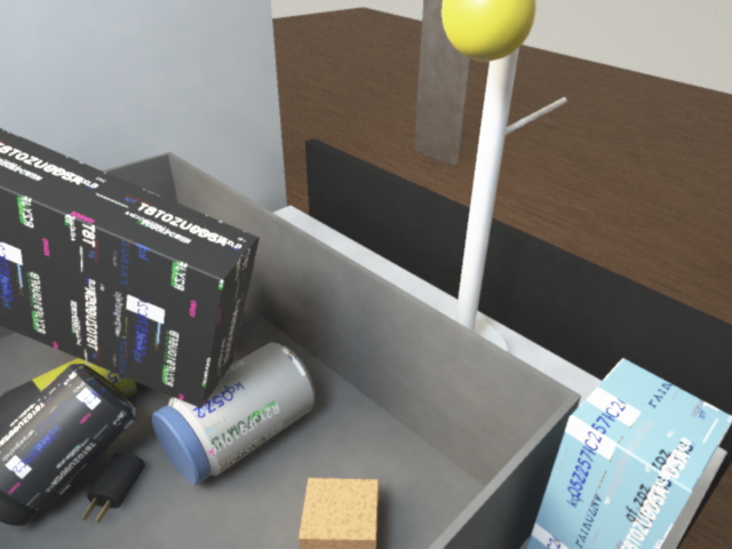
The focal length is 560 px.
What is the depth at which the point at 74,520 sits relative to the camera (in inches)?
20.04

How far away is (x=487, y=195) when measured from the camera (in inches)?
21.66

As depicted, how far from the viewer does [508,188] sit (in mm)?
2483

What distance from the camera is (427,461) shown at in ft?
1.82

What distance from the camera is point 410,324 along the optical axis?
0.51 m

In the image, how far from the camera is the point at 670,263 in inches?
78.38

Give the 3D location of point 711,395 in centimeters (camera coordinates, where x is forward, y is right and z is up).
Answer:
(60.3, 39.1, -13.6)

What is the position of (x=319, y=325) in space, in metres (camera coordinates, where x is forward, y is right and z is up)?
(0.638, -0.051, -0.057)

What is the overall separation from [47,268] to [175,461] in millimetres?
208

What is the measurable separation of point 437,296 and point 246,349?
0.27 meters

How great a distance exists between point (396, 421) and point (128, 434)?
0.894 ft

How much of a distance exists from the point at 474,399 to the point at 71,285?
0.34 m

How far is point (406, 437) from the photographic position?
0.58 metres

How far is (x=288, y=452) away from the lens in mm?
566

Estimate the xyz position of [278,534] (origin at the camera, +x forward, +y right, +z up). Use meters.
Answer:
(0.495, -0.075, -0.227)

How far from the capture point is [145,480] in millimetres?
541

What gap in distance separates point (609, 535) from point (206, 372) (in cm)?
32.4
